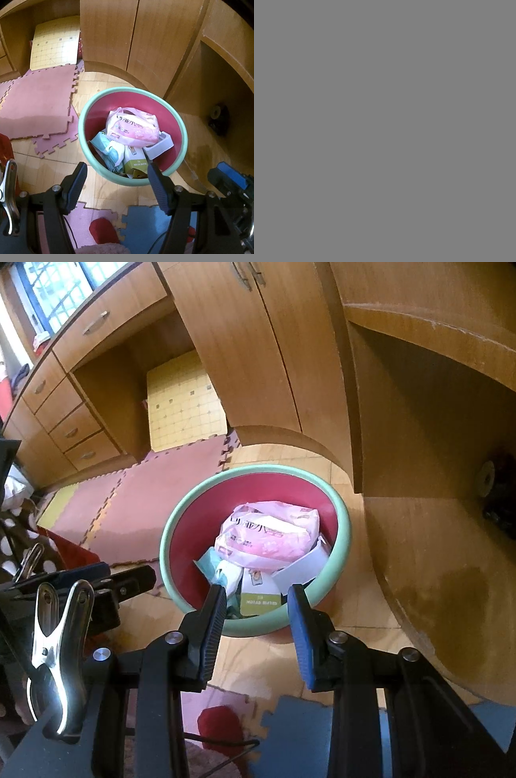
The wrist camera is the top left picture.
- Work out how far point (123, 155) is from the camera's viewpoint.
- 28.9 cm
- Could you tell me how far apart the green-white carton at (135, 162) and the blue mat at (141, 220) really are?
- 27.7 cm
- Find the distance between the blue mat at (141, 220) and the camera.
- 34.6 cm
